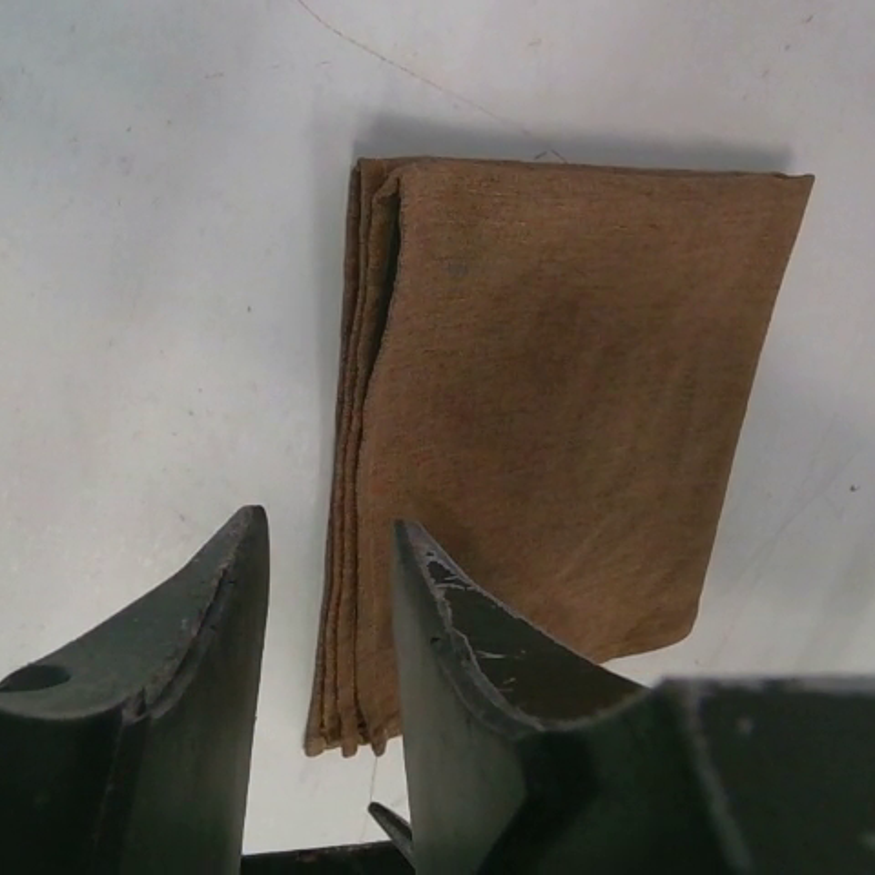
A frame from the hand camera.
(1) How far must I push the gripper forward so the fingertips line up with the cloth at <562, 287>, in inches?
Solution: approx. 6.0 in
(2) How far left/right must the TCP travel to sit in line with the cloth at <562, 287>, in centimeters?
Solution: 9.0 cm to the right
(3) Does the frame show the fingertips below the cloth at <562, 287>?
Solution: yes
